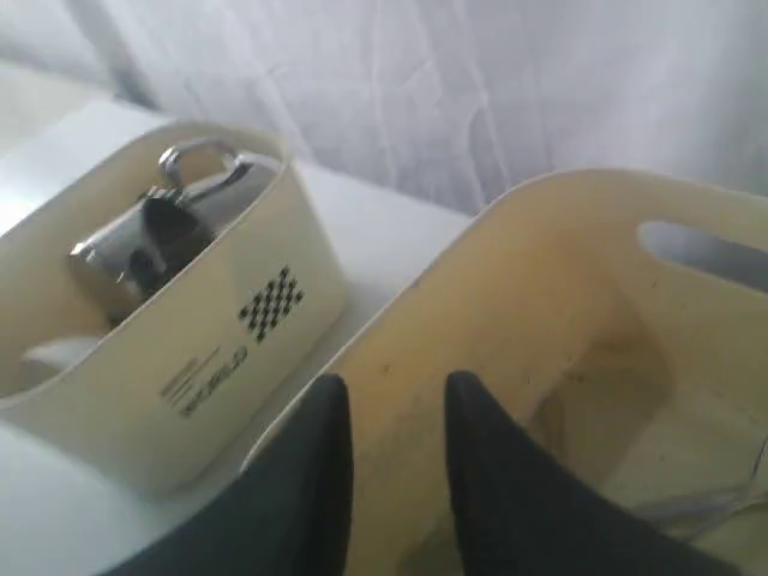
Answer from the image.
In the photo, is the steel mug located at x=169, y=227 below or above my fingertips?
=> above
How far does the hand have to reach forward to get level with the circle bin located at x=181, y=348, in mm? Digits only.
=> 205
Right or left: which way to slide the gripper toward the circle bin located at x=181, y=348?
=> left
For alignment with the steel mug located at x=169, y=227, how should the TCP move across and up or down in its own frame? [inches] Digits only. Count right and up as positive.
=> -5, -2
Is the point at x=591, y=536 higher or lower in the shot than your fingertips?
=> lower
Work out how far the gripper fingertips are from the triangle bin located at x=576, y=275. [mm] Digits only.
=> 251
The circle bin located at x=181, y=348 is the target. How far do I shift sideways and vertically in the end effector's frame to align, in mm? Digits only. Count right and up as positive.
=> -113, -95
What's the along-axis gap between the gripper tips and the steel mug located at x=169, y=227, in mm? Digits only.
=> 280
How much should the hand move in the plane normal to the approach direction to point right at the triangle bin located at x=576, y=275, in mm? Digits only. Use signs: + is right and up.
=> 115, -55
